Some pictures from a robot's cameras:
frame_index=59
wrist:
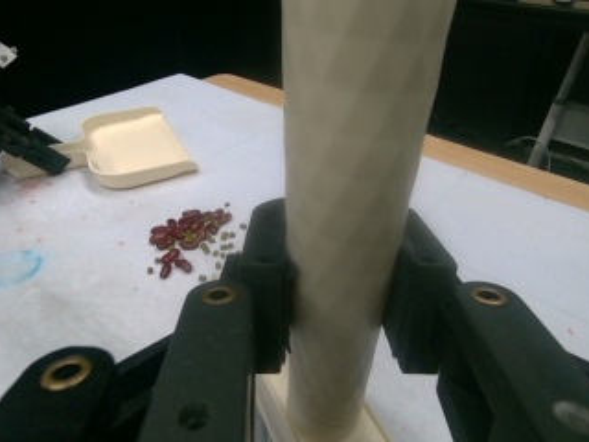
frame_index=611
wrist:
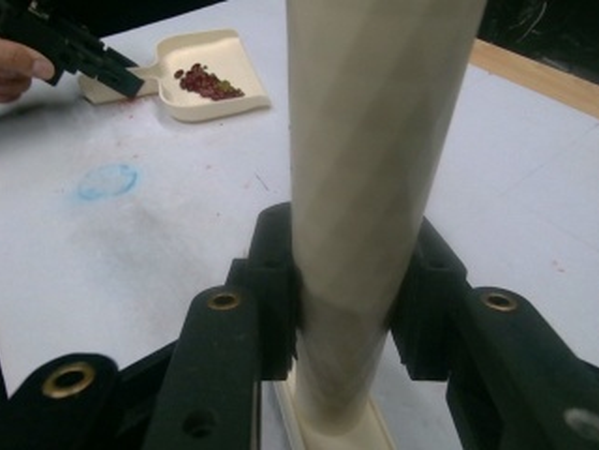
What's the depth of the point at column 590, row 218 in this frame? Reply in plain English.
It's 29.2 centimetres away.

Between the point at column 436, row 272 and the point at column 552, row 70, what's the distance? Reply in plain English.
Around 51.1 centimetres.

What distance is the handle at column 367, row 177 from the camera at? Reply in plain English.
Looks like 6.2 centimetres.

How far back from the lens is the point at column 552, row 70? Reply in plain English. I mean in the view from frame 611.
46.7 centimetres or so.

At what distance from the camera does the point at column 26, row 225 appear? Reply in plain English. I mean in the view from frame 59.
35.8 centimetres or so.

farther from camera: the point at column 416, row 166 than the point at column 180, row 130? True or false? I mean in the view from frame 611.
False.

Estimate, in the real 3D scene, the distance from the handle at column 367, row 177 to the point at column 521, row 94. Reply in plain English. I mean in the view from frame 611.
approx 42.1 centimetres

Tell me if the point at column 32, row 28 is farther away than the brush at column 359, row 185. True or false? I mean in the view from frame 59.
True.

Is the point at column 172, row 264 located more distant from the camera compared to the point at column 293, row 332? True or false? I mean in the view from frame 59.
True.

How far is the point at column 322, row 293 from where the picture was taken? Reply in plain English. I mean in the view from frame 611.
8.1 centimetres or so.

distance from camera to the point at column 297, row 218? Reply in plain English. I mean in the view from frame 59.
It's roughly 7.6 centimetres from the lens.

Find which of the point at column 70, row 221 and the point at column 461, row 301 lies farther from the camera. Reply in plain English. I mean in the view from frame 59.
The point at column 70, row 221 sits farther back.

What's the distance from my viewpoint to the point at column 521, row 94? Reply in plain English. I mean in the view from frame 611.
40.4 centimetres or so.

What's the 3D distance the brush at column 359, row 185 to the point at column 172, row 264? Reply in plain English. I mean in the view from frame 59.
Looks like 27.8 centimetres.

